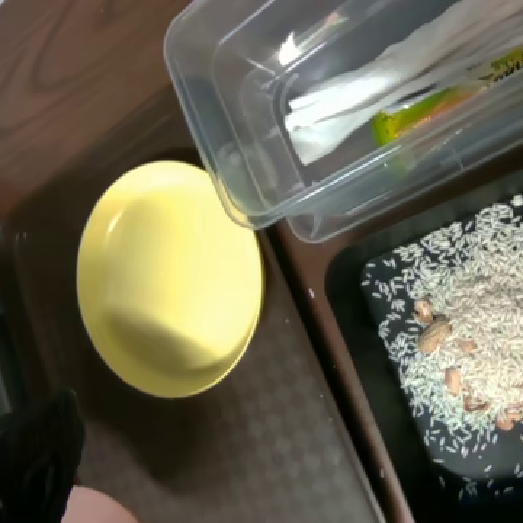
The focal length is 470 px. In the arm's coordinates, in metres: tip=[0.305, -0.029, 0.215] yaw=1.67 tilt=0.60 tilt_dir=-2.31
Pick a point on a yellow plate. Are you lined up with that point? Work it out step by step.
Yellow plate: at (169, 263)
Going straight down, the gripper lands at: (455, 317)
Error right in the image ≈ -0.226 m
Error up in the image ≈ 0.032 m
Image right, in the arm's axes = (cos(yaw), sin(yaw)) = (cos(1.67), sin(1.67)) = (-0.099, 0.995)
Image up, in the arm's axes = (-sin(yaw), cos(yaw)) = (-0.995, -0.099)
Move = error right * image right + error up * image up = -0.226 * (-0.099, 0.995) + 0.032 * (-0.995, -0.099) = (-0.009, -0.228) m
New position = tip + move = (0.305, -0.029) + (-0.009, -0.228) = (0.296, -0.257) m
Distance to move = sqrt((-0.009)^2 + (-0.228)^2) = 0.228 m
Lined up (within 0.02 m)? 0.228 >= 0.02, so no
